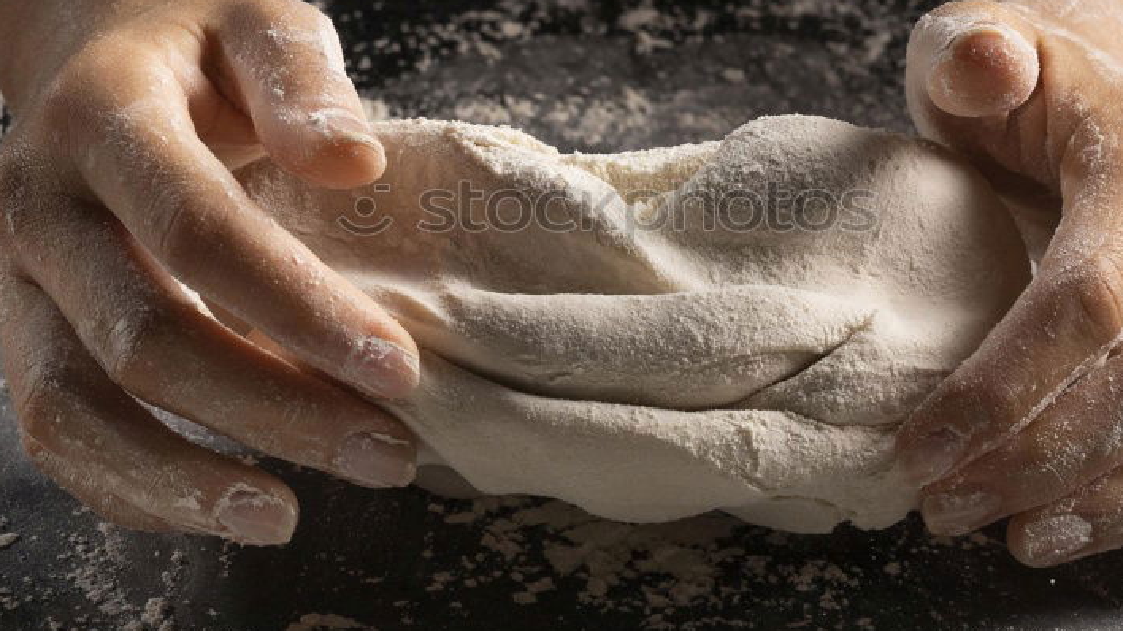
The distance from the spot at (390, 43) to the bread dough at (670, 306) is 282 mm.
Seen from the camera, the spot at (835, 297) lies at a depth of 628 mm.
Relative to the camera, the bread dough sits at a depth of 613 mm.
The depth of the spot at (868, 246) is 639 mm.
From the spot at (835, 297) to the spot at (843, 379) it is 28 mm.
In camera coordinates, the spot at (843, 379) has a depth of 609 mm.
